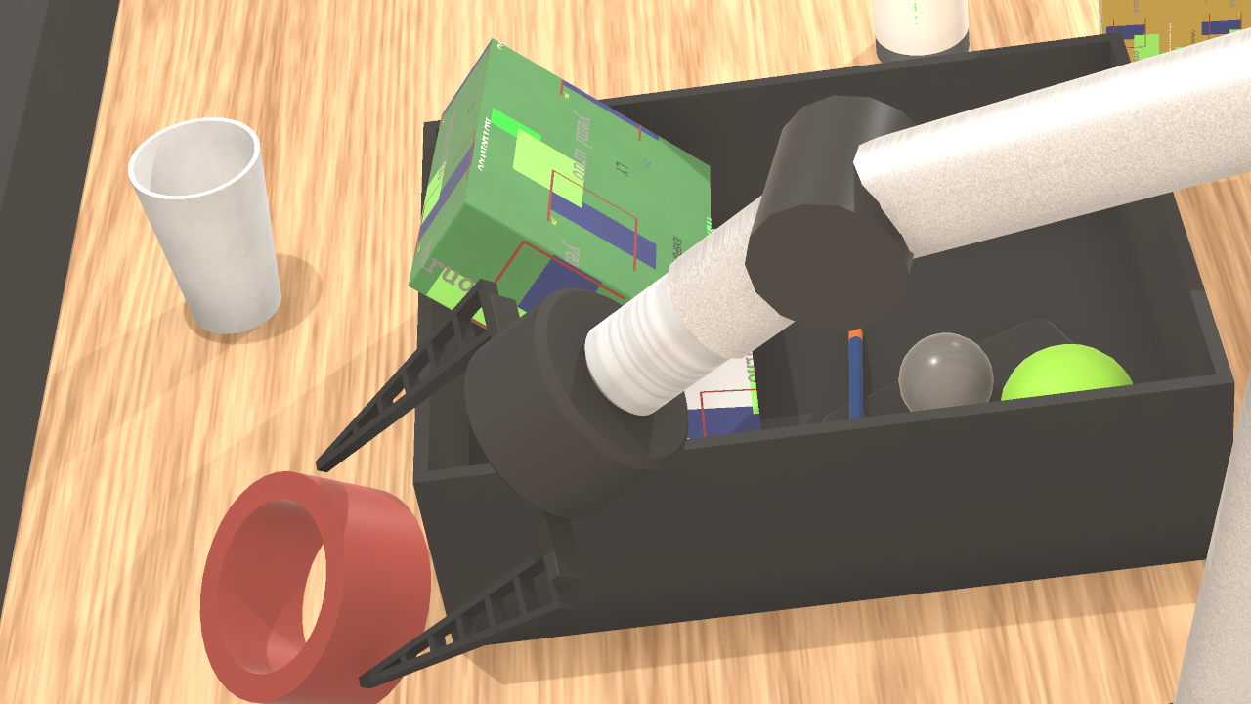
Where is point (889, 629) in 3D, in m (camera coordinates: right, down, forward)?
(0.134, 0.140, 1.340)

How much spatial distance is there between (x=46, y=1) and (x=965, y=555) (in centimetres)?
97.1

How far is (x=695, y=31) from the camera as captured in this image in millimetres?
1763

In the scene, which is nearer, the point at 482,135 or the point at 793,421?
the point at 482,135

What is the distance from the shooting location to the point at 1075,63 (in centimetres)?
149.9

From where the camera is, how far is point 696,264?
997mm

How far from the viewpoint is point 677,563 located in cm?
133.4

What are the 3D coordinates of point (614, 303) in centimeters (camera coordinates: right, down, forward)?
(-0.5, -2.0, 107.2)

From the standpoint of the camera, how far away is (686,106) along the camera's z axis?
1.508 m

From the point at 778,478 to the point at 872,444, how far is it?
50 millimetres

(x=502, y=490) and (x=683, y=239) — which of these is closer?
(x=502, y=490)

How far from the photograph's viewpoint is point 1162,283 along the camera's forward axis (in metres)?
1.409

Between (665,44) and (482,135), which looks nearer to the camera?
(482,135)

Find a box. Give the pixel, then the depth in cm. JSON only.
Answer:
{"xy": [550, 193], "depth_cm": 136.0}

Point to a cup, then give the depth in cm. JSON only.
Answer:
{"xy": [214, 223], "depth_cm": 152.1}

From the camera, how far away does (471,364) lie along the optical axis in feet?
3.472

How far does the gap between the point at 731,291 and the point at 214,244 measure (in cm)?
61.4

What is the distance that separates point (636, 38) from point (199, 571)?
0.523m

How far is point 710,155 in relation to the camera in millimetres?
1532
